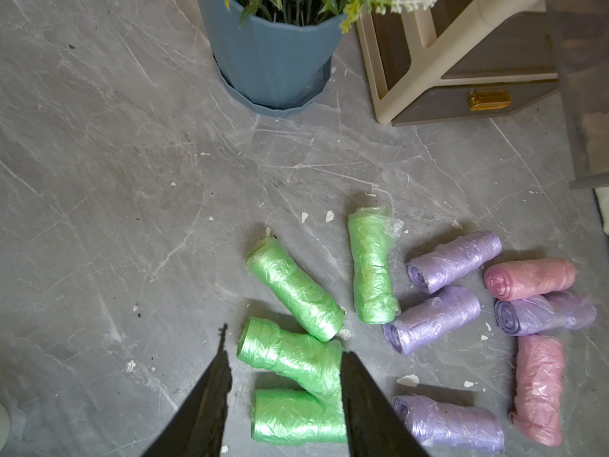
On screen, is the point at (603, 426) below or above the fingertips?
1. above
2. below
2

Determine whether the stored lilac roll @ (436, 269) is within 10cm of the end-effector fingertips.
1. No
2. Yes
1

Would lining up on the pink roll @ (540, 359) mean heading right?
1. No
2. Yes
2

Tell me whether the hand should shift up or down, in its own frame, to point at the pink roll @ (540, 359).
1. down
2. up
1

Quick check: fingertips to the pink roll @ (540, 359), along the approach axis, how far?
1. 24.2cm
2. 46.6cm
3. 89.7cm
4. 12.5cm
4

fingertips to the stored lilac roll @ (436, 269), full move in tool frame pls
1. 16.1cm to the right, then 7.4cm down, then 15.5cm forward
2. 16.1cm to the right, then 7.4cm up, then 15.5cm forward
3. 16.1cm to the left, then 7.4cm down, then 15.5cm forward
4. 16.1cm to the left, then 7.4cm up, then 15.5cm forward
1

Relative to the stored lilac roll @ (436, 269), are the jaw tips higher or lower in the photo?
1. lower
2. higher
1

